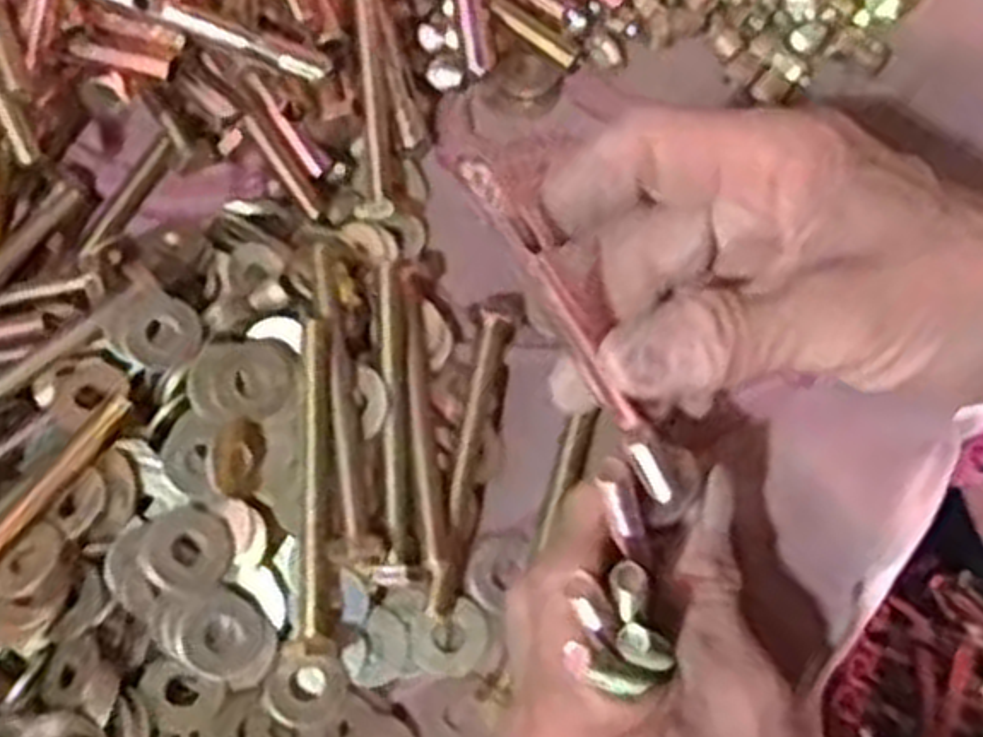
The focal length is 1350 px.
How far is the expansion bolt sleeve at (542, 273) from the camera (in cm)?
34.8
